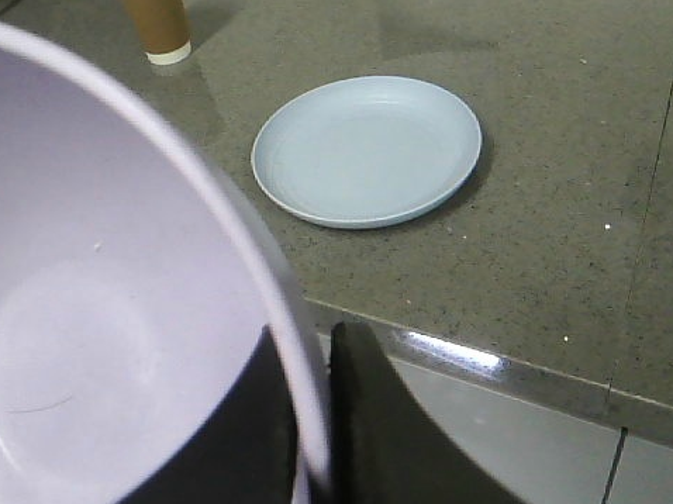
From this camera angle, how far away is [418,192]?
0.65 meters

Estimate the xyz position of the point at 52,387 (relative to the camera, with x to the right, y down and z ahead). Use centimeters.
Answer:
(-6.4, 3.1, 16.0)

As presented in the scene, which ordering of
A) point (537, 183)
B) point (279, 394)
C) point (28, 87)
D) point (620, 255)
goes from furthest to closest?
point (537, 183) > point (620, 255) > point (28, 87) > point (279, 394)

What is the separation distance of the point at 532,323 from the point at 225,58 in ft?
1.77

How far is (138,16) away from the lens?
82.7 cm

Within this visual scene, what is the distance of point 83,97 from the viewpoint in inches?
4.89

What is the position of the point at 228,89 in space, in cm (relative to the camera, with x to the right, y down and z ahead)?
(-13.0, -19.6, 82.6)

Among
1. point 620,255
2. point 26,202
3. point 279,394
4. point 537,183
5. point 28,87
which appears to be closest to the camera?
point 279,394

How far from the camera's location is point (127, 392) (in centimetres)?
15.7

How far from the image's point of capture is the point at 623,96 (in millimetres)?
720

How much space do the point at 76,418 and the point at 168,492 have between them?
0.324 ft

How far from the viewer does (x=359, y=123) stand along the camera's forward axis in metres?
0.73

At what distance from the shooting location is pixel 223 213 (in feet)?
0.34

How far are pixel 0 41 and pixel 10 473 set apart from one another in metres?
0.10

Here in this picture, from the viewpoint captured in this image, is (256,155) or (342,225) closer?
(342,225)

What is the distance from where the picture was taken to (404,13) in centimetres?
90.0

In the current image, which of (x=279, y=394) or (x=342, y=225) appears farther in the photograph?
(x=342, y=225)

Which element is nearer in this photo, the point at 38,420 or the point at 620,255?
the point at 38,420

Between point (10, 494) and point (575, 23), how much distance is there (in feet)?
2.71

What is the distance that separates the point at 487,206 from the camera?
634mm

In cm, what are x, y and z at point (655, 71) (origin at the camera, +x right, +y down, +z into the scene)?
(33.7, -19.2, 74.1)

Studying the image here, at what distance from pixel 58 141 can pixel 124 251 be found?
0.03m

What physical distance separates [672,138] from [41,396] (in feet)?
2.13
